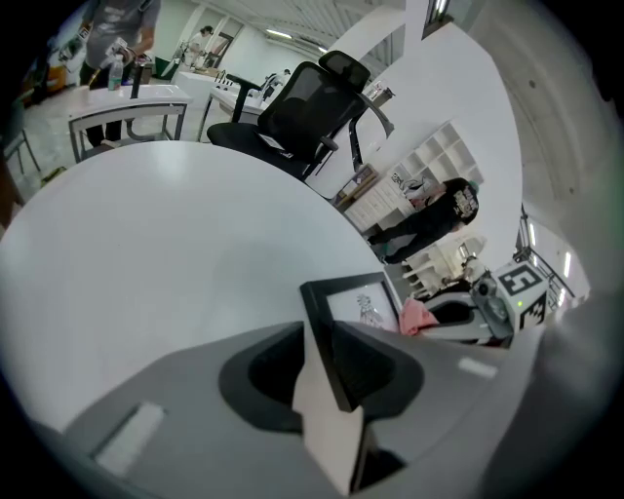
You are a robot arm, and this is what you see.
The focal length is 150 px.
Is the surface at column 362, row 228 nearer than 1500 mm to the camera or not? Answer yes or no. No.
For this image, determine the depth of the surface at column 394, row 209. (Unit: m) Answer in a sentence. The distance from the camera to the surface at column 394, row 209 is 1.761 m.
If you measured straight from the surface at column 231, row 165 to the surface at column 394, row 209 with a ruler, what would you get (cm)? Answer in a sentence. The estimated distance from the surface at column 394, row 209 to the surface at column 231, row 165 is 200.7 cm.
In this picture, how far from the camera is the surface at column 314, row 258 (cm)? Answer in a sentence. The surface at column 314, row 258 has a depth from the camera of 16.0 cm.
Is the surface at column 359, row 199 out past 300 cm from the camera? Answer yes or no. No.
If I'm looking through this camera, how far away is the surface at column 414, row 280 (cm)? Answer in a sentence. Seen from the camera, the surface at column 414, row 280 lies at a depth of 236.8 cm.
